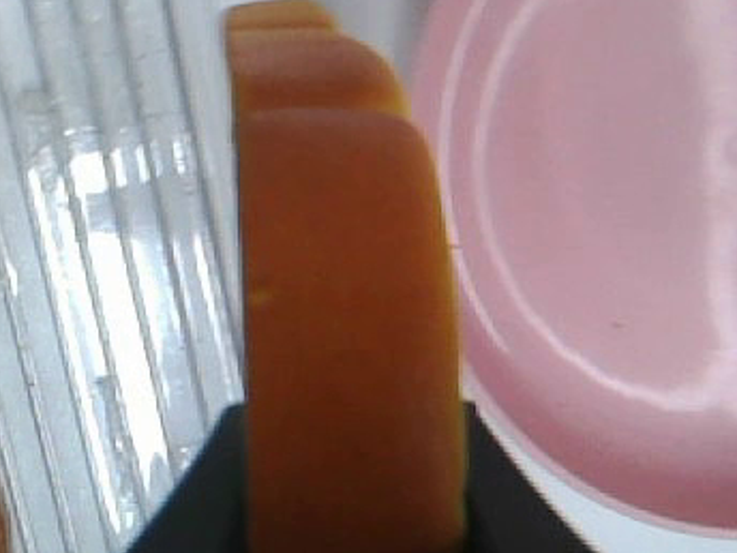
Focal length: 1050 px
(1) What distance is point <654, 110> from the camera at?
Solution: Estimated at 0.294 metres.
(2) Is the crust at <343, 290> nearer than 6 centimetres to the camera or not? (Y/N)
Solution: N.
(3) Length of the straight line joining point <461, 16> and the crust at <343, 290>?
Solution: The distance is about 0.201 metres.
